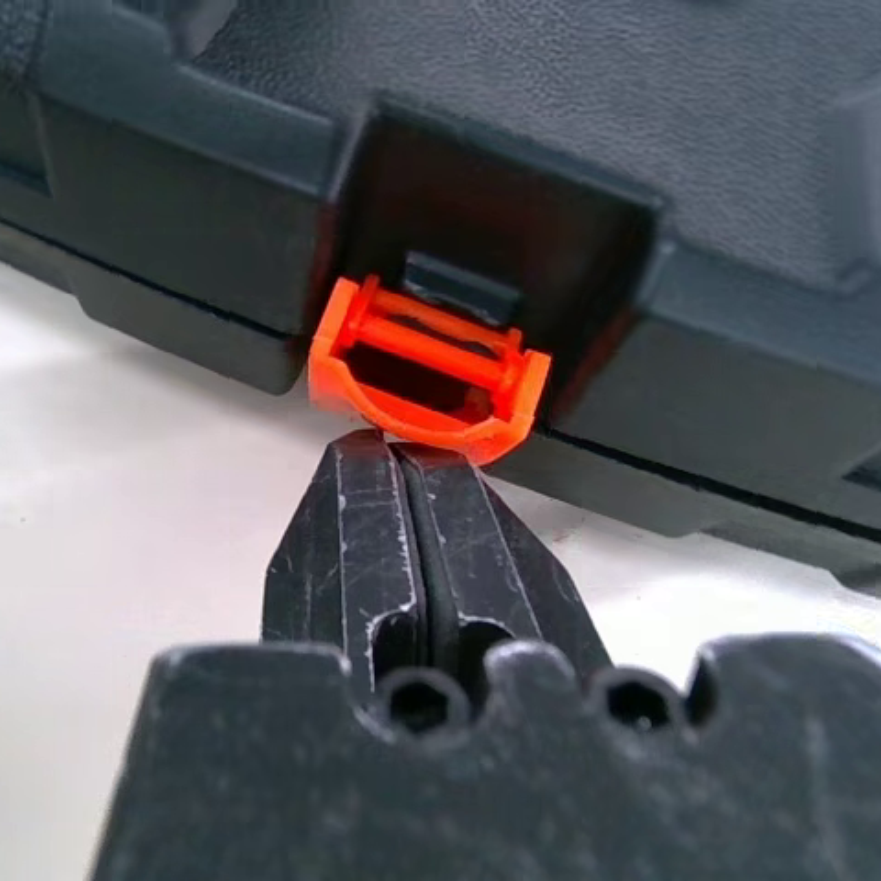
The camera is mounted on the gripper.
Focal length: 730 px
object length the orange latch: 0.027 m
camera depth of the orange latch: 0.083 m
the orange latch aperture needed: 0.016 m
